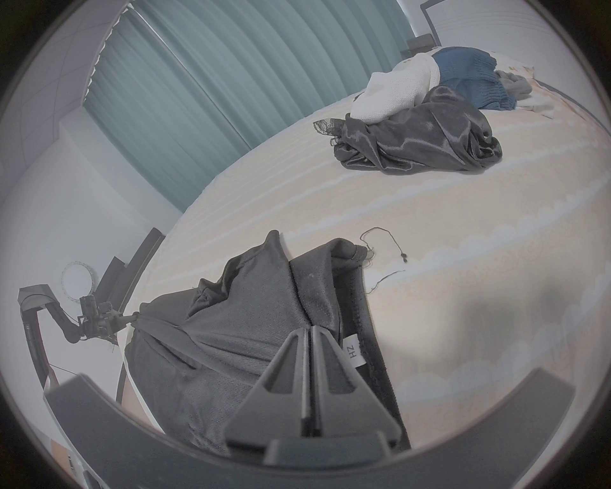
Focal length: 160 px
Tell me how far into the scene the point at (338, 232) sits, measured from the camera. Give it in cm. Format: JSON Answer: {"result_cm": 16.2}
So how far is the point at (338, 232) from the point at (282, 319)? Give it in cm. Format: JSON Answer: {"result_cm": 9.6}
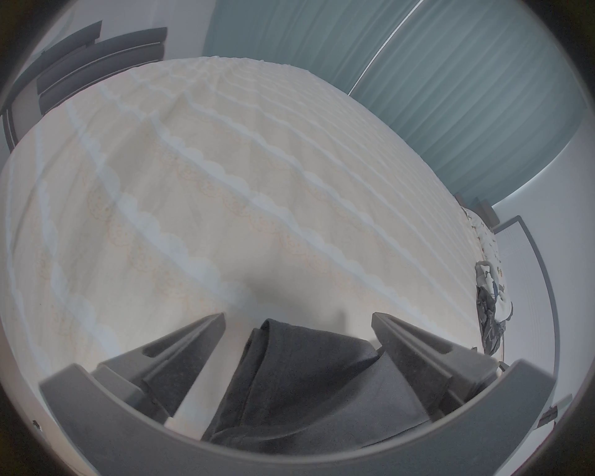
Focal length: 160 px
Tell me how far into the scene the point at (188, 250) sits, measured from the camera. Give it in cm. Format: JSON Answer: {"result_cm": 10.0}
So how far is the point at (213, 212) from the point at (343, 97)? Give it in cm. Format: JSON Answer: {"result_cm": 88.4}
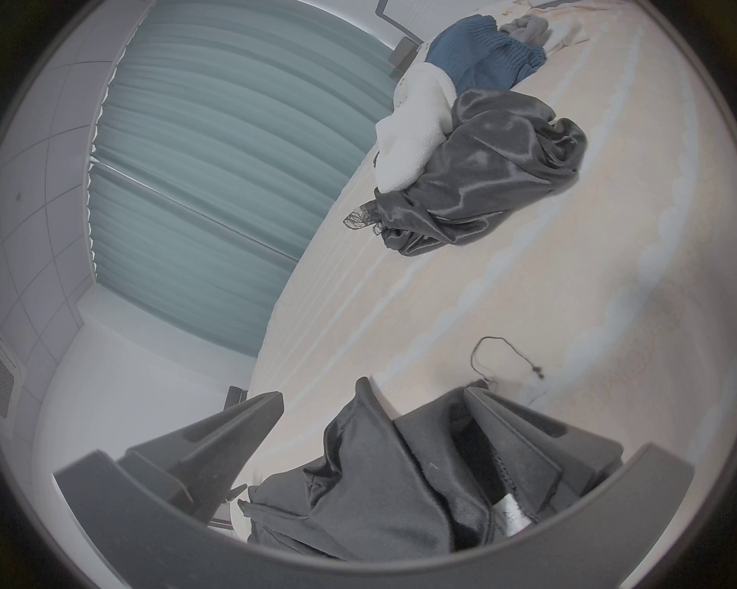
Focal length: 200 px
Tell me how far into the scene the point at (489, 293) sits, measured from the camera. Give it in cm. Format: JSON Answer: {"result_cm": 12.2}
So how far is the point at (208, 319) from the point at (383, 455)? Give it in cm. Format: JSON Answer: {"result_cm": 243.8}
